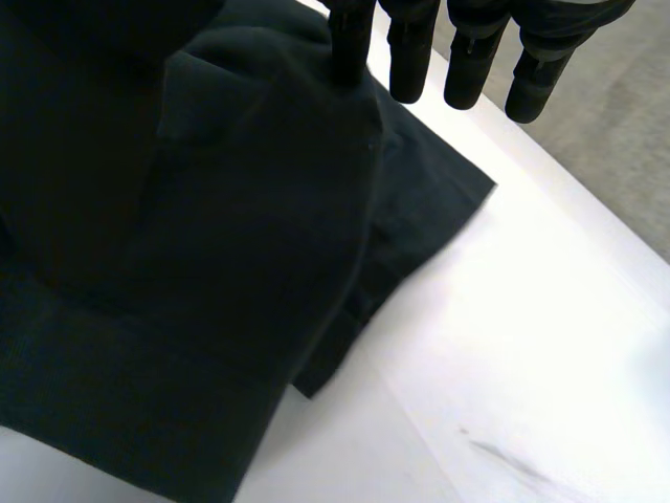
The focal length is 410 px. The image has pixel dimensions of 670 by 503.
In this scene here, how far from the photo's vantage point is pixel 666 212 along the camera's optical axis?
52.6 centimetres

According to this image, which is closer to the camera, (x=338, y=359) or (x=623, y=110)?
(x=338, y=359)

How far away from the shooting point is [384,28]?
625 millimetres

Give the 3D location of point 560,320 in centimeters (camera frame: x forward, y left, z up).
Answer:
(28.2, -15.8, -4.9)

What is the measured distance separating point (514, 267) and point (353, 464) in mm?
208

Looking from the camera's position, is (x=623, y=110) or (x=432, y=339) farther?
(x=623, y=110)

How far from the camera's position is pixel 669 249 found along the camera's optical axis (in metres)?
0.530

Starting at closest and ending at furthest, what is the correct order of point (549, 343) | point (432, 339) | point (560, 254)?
1. point (432, 339)
2. point (549, 343)
3. point (560, 254)

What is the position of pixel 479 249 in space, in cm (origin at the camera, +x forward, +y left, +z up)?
(29.3, -10.6, -0.1)

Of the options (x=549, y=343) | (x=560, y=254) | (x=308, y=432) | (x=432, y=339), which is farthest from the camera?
(x=560, y=254)

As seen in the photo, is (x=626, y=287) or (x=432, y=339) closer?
(x=432, y=339)

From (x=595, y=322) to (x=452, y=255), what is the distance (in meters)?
0.132

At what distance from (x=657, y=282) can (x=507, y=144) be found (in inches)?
9.08

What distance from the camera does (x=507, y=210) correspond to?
0.369 meters

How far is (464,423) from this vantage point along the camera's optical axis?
0.598 ft

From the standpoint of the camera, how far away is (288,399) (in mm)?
152

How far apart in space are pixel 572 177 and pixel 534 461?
515mm

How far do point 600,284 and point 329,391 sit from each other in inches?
12.14

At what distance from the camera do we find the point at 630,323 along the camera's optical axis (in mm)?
334

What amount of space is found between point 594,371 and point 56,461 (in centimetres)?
28.4

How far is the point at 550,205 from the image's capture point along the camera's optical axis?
0.439 meters

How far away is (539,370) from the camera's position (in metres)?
0.233

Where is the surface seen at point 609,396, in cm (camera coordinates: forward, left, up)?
(24.9, -16.9, -9.0)
